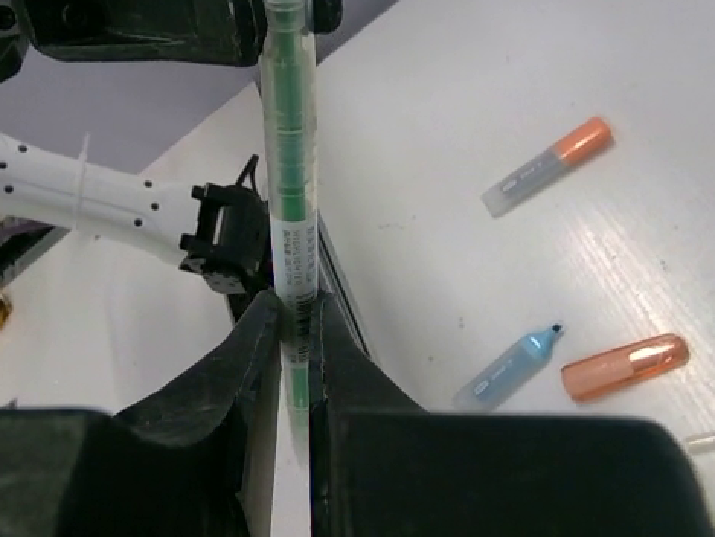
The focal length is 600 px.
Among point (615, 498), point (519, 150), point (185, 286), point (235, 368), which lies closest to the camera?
point (615, 498)

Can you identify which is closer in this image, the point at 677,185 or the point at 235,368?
the point at 235,368

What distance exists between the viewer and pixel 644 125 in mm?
498

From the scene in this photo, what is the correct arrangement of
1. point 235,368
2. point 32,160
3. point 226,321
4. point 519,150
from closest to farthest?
point 235,368 < point 32,160 < point 519,150 < point 226,321

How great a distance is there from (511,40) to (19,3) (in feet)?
1.78

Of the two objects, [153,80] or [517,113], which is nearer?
[517,113]

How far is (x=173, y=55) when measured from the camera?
11.7 centimetres

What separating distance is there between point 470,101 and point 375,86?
124mm

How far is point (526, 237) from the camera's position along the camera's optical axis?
20.41 inches

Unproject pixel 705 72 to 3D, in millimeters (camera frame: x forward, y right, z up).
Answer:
(487, 280, 158)

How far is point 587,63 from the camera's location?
54.3 centimetres

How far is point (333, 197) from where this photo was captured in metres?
0.65

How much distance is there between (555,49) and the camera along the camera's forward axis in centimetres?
56.5

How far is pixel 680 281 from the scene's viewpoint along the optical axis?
44.7 centimetres

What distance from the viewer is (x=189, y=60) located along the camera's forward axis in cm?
11.3

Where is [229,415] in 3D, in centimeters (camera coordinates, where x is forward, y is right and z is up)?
(7.3, -1.6, -1.8)

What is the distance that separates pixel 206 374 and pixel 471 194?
493mm

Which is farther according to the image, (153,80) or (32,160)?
(153,80)

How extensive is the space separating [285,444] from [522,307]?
480mm

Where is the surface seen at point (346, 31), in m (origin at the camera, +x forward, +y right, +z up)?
(0.750, -0.014, 0.304)

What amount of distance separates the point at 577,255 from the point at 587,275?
1.9 cm

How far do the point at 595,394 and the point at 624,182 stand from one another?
0.17 meters

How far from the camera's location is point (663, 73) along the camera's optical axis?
0.50 m
